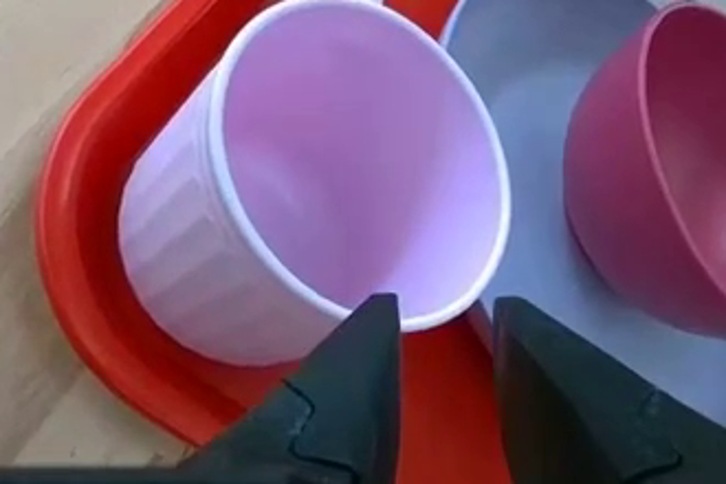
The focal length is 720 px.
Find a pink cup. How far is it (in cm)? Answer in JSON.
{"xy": [324, 161], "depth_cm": 24.3}
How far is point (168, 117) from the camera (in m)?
0.240
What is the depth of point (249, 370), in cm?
22.8
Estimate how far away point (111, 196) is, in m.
0.213
